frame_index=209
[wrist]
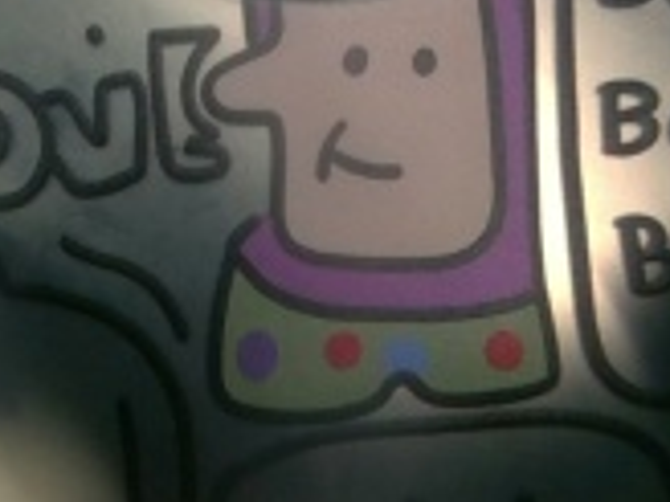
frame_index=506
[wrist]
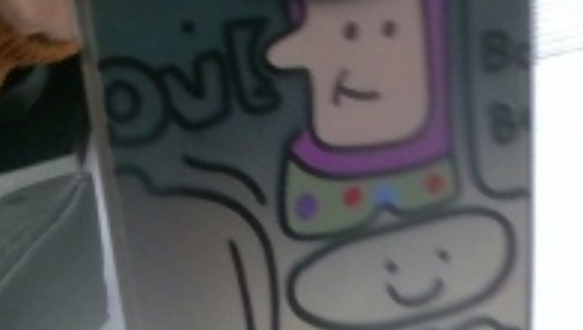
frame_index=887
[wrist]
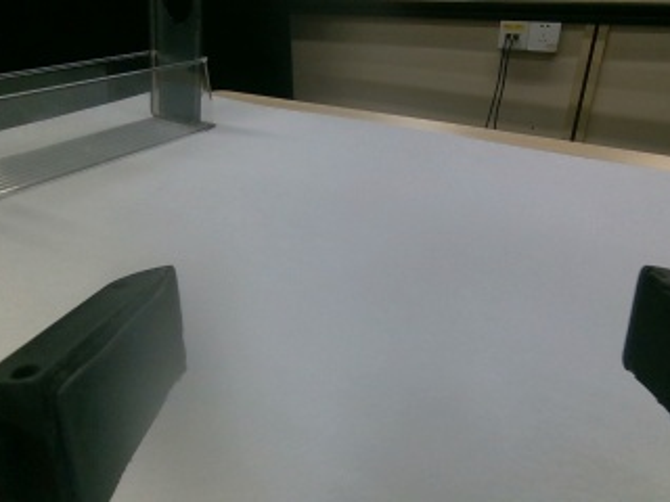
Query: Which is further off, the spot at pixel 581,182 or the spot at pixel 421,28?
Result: Of the spot at pixel 581,182 and the spot at pixel 421,28, the more remote from the camera is the spot at pixel 421,28.
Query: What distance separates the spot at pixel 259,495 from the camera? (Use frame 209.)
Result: The distance between the lens and the spot at pixel 259,495 is 7.8 centimeters.
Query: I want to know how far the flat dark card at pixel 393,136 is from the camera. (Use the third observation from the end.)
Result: The flat dark card at pixel 393,136 appears at a camera distance of 7.7 centimeters.
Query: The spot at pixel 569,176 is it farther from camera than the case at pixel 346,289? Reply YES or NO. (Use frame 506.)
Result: YES
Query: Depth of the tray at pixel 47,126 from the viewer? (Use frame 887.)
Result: The distance between the lens and the tray at pixel 47,126 is 38.4 centimeters.
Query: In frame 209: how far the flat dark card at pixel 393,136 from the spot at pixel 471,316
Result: The segment joining the flat dark card at pixel 393,136 and the spot at pixel 471,316 has a length of 1.7 centimeters.
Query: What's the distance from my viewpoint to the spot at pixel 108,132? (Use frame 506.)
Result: The estimated depth of the spot at pixel 108,132 from the camera is 9.3 centimeters.
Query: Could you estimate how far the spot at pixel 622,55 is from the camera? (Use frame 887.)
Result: Relative to the camera, the spot at pixel 622,55 sits at a depth of 123.7 centimeters.
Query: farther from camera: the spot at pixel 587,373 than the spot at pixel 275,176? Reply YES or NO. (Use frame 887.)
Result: NO
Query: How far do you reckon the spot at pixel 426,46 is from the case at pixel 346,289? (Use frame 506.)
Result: The straight-line distance between the spot at pixel 426,46 and the case at pixel 346,289 is 3.9 centimeters.
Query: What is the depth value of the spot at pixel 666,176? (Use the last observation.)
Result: The depth of the spot at pixel 666,176 is 34.0 centimeters.
